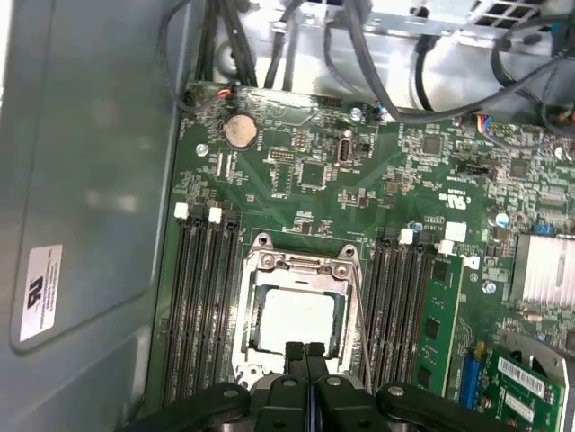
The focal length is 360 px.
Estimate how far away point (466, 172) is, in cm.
22.4
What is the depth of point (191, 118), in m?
0.23
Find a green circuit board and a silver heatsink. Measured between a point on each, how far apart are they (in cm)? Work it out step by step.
Green circuit board: at (324, 180), depth ≈ 22.9 cm
Silver heatsink: at (544, 274), depth ≈ 21.9 cm
Offset across the image ≈ 14.8 cm
Depth offset = 22.9 - 21.9 = 1.0 cm
Distance = √(offset across the image² + depth offset²) = √(14.8² + 1.0²) = 14.8 cm
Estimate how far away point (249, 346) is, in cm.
22.3
